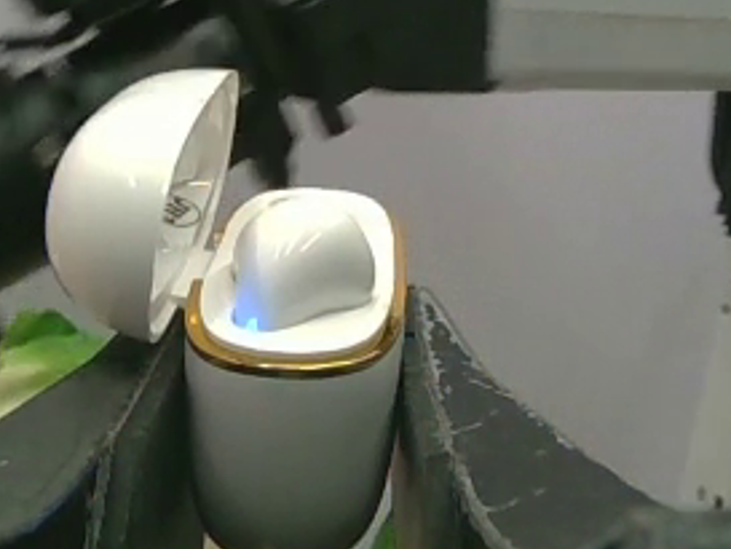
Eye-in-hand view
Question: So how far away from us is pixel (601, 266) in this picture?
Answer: 80.8cm or so.

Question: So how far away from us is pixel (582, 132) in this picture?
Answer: 79.9cm or so.

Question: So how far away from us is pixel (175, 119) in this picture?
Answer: 11.7cm or so.

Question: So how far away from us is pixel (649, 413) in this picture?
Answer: 81.0cm or so.

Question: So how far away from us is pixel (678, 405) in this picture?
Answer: 80.2cm or so.

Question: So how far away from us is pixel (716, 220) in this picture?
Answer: 77.5cm or so.

